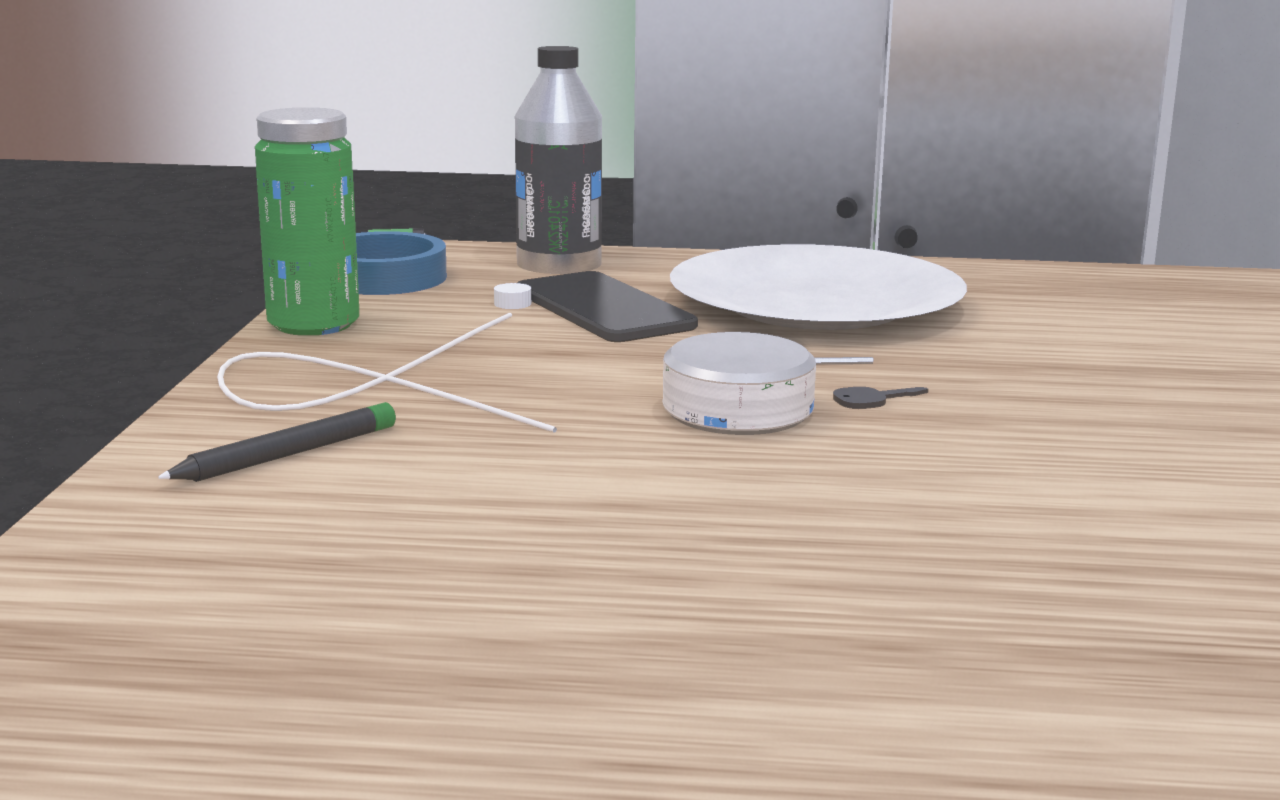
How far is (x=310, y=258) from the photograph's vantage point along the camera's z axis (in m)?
0.993

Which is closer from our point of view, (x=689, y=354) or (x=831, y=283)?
(x=689, y=354)

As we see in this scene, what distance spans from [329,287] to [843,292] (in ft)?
1.183

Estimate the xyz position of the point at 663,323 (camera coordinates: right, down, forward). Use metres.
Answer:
(0.015, -0.050, 1.024)

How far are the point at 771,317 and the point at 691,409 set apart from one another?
19.8cm

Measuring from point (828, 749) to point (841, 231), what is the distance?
155.2 centimetres

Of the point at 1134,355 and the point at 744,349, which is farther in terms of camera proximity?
the point at 1134,355

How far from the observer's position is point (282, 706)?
57.9cm

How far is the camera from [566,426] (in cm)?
86.2

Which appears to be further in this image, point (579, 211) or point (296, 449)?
point (579, 211)

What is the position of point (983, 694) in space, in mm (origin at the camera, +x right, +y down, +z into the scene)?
(130, 111, 593)

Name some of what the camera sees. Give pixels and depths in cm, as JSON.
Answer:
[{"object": "bottle", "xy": [558, 170], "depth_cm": 114.5}]

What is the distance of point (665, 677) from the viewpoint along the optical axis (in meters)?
0.602

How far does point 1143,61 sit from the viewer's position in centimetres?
184.8

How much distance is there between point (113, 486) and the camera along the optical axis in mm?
774

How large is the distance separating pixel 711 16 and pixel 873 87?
0.231m

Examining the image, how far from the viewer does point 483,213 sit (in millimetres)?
5015

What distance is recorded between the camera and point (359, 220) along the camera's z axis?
4900 mm
